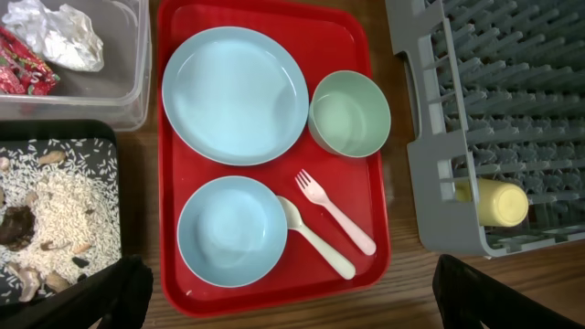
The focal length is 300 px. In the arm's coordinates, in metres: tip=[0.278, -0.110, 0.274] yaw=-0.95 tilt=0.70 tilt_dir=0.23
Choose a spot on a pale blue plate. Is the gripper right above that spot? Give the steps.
Pale blue plate: pixel (236, 95)
Where the gripper would land: (219, 232)
Gap right in the picture ≈ 0.011 m
Gap up in the picture ≈ 0.178 m
Picture right, in the arm's axes = (cos(yaw), sin(yaw)) = (cos(-0.95), sin(-0.95)) = (0.582, -0.813)
Picture up, in the arm's axes = (-sin(yaw), cos(yaw)) = (0.813, 0.582)
Move = gap right × picture right + gap up × picture up = 0.011 × (0.582, -0.813) + 0.178 × (0.813, 0.582) = (0.151, 0.095) m
Target = tip + move = (0.278, -0.110) + (0.151, 0.095) = (0.429, -0.015) m
Length of the move = √(0.151² + 0.095²) = 0.178 m
Lined up (within 0.02 m)? 0.178 ≥ 0.02, so no
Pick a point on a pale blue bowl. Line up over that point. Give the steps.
Pale blue bowl: pixel (232, 219)
Where the gripper would land: (219, 232)
Gap right in the picture ≈ 0.015 m
Gap up in the picture ≈ 0.016 m
Picture right, in the arm's axes = (cos(yaw), sin(yaw)) = (cos(-0.95), sin(-0.95)) = (0.582, -0.813)
Picture up, in the arm's axes = (-sin(yaw), cos(yaw)) = (0.813, 0.582)
Move = gap right × picture right + gap up × picture up = 0.015 × (0.582, -0.813) + 0.016 × (0.813, 0.582) = (0.022, -0.003) m
Target = tip + move = (0.278, -0.110) + (0.022, -0.003) = (0.300, -0.113) m
Length of the move = √(0.022² + (-0.003)²) = 0.022 m
Lined up already (within 0.02 m)? 0.022 ≥ 0.02, so no
